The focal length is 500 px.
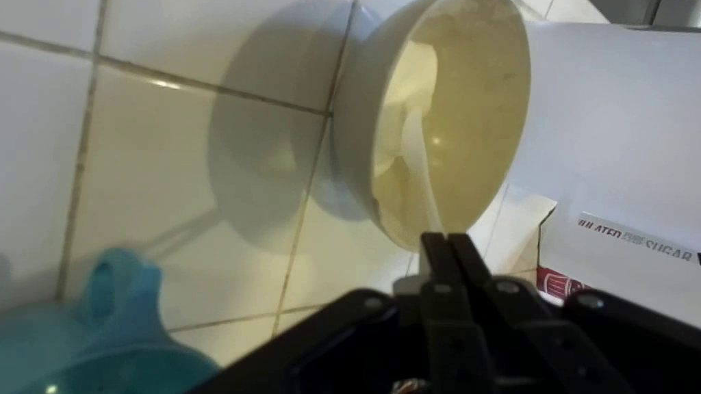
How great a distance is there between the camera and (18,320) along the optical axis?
0.536 feet

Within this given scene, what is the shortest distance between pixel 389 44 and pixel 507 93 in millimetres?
98

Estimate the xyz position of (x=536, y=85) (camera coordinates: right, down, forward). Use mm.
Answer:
(118, -71, 319)

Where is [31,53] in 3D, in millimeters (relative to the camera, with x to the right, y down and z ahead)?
(-99, -45, 159)

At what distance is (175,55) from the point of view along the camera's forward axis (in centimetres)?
19.1

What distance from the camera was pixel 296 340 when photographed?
0.345ft

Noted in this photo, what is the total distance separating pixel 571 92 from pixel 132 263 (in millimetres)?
266

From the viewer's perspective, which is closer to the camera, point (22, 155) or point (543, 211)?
point (22, 155)

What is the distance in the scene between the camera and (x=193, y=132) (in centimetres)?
20.6

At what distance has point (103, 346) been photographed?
0.458 ft

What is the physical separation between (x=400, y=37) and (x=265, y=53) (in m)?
0.06

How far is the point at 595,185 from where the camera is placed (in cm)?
29.0

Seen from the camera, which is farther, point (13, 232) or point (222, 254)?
point (222, 254)

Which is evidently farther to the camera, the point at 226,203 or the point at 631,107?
the point at 631,107

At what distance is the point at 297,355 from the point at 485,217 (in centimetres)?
33.8

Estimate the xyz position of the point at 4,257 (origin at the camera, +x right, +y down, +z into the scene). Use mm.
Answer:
(-118, 21, 172)

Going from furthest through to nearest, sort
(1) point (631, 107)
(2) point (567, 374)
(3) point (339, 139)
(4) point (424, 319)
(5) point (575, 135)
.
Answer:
(5) point (575, 135), (1) point (631, 107), (3) point (339, 139), (4) point (424, 319), (2) point (567, 374)

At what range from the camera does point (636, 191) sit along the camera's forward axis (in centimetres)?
27.5

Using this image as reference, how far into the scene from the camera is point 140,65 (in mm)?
183

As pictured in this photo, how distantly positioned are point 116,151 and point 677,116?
0.27 m

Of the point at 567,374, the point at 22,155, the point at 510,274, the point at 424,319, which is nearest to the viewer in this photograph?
the point at 567,374

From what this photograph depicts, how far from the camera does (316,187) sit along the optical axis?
0.866 feet

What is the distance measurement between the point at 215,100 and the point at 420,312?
13.2 centimetres
